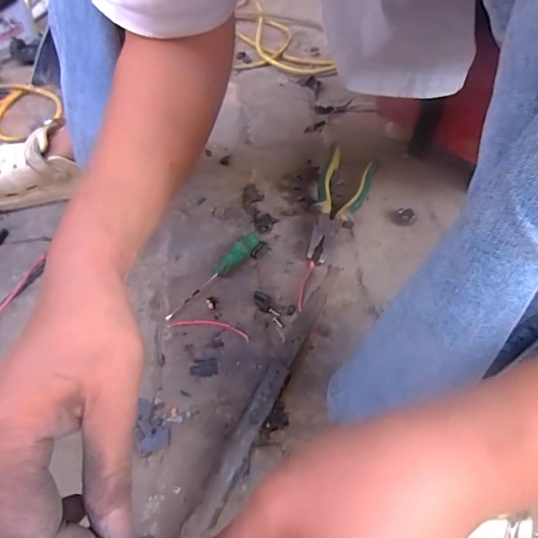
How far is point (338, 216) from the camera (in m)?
0.540
